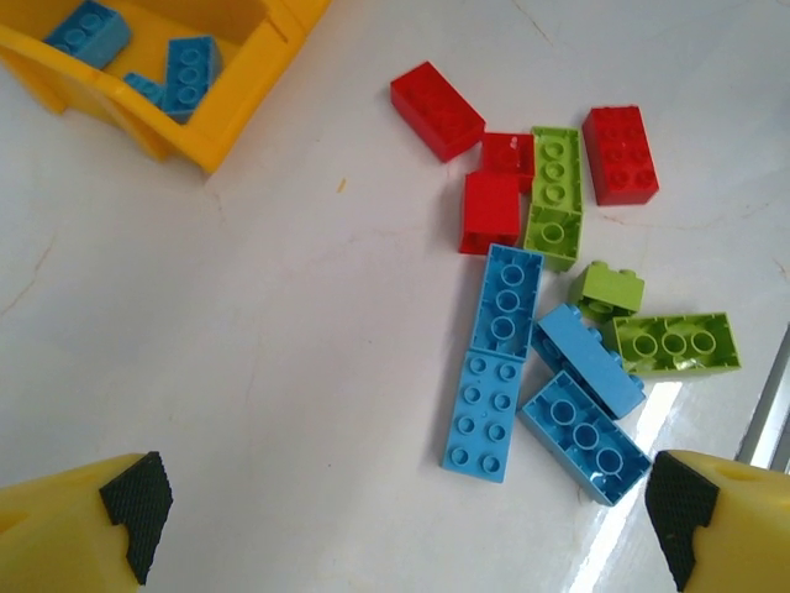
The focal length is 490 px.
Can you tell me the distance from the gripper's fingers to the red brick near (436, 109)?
27.1 centimetres.
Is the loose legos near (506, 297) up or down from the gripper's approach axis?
Down.
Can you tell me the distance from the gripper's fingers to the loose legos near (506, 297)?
19.5 centimetres.
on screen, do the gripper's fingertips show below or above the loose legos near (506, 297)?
Below.
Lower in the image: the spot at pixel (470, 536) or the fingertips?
The spot at pixel (470, 536).
